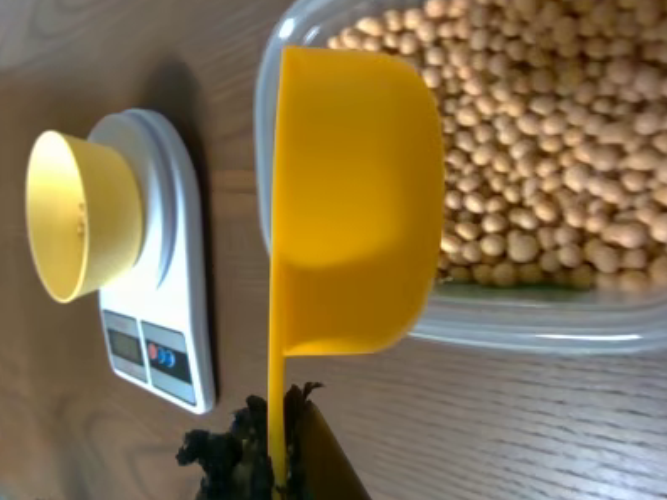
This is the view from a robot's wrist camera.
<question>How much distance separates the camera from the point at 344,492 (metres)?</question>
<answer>0.066</answer>
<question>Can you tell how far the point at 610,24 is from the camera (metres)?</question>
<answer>0.156</answer>
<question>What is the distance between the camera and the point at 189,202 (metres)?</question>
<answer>0.357</answer>
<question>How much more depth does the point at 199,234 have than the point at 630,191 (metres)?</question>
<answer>0.208</answer>
